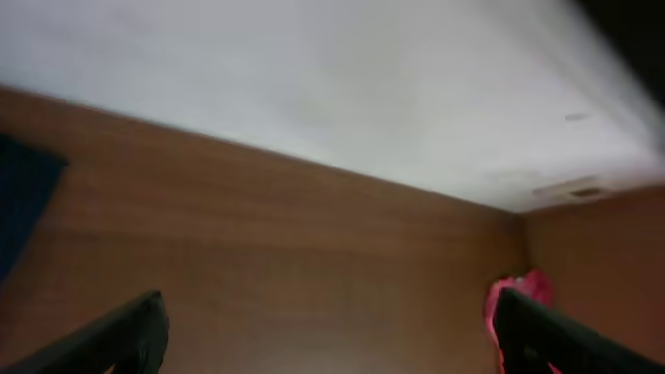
**Question:** what's the side-to-side gap from the fingers to the navy garment @ (31,167)
(in cm) Leave out the unit. Use signs: + is right.
**Answer:** -29.9

**Question:** Compute the depth of the navy garment @ (31,167) in camera coordinates. (in cm) Leave out the unit.
**Answer:** 33.1

